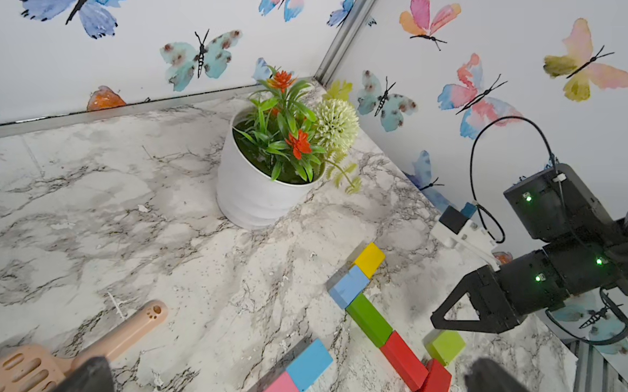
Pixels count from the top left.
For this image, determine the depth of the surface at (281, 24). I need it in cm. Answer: 66.6cm.
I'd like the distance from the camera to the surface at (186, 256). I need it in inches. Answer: 16.7in.
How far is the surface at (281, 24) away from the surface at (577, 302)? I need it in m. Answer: 0.743m.
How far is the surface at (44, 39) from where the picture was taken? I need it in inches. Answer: 15.1in.
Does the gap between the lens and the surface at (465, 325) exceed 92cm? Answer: No.
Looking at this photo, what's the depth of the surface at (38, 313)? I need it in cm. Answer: 31.7cm.
